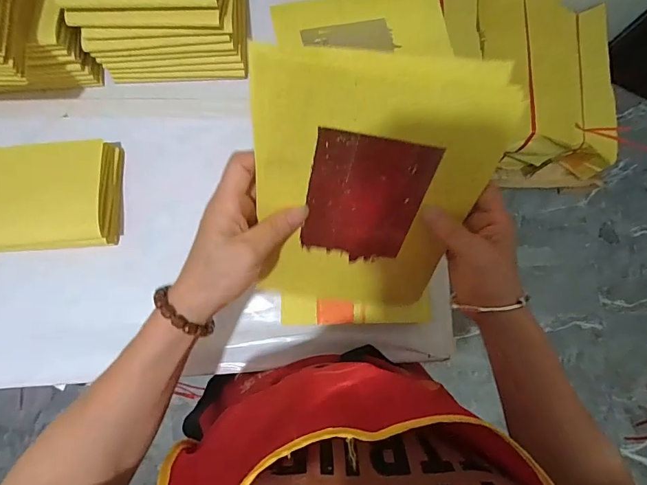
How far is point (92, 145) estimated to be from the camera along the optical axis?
446 millimetres

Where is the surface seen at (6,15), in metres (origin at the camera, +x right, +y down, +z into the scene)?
(-0.291, -0.209, 0.383)

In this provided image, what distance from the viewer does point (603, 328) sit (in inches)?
54.73

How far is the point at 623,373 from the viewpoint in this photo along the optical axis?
1379 mm

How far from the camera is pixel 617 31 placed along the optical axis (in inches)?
51.55

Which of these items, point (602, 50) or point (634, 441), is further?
point (634, 441)

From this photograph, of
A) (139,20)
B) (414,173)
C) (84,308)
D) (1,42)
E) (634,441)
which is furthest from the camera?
(634,441)

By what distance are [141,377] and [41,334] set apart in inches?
10.93

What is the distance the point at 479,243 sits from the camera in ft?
0.955

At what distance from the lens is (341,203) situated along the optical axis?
303 millimetres

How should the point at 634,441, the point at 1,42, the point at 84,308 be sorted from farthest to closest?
1. the point at 634,441
2. the point at 84,308
3. the point at 1,42

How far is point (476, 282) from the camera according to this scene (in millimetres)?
297

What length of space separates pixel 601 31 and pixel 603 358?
108.3cm

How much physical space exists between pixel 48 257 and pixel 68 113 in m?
0.175

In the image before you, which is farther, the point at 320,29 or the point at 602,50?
the point at 602,50

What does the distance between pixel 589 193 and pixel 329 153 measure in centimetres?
152.7

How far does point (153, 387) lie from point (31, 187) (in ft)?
0.933

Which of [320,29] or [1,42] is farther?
[320,29]

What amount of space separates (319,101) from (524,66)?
1.044m

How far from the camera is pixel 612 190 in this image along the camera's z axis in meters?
1.464

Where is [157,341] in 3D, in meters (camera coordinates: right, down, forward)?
(-0.114, 0.069, 0.282)

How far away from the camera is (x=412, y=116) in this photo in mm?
248

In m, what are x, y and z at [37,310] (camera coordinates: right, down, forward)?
(-0.325, 0.077, 0.472)
